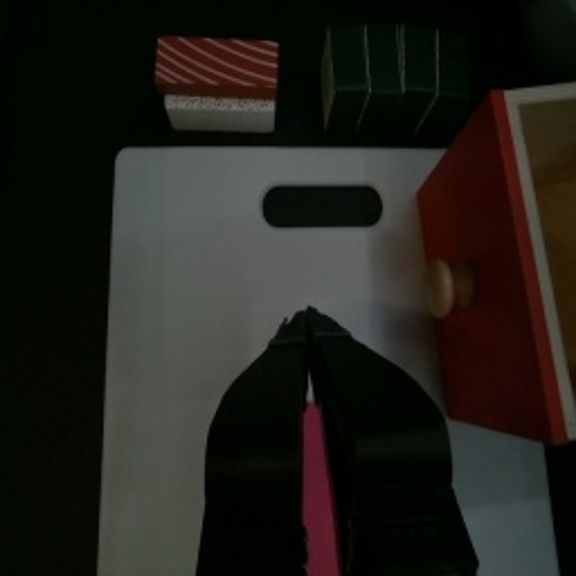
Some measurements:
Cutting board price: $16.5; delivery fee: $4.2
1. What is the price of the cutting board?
The cutting board costs $16.5.
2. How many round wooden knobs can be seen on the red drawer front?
One
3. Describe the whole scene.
A black gripper with a pink strip showing between its fingers reaches over a white board with a handle slot. A red and a green striped block sit beyond the board, and a red drawer with a wooden knob is on the right. The picture is dim and the background is very dark.
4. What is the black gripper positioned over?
The white cutting board
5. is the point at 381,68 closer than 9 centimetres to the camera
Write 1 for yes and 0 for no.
0
